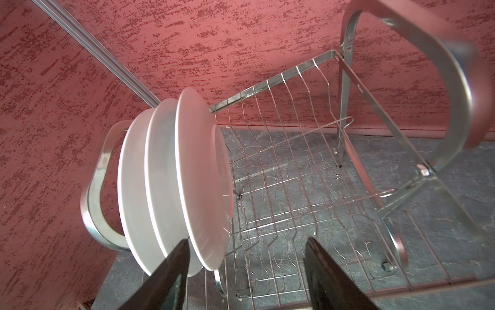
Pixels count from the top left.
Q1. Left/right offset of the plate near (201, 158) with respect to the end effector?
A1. Should be 3.7 cm to the left.

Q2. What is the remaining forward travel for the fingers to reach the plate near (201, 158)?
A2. Roughly 6.8 cm.

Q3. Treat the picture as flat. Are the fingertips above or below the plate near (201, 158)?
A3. In the picture, the fingertips are below the plate near (201, 158).

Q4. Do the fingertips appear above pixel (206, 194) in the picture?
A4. No.

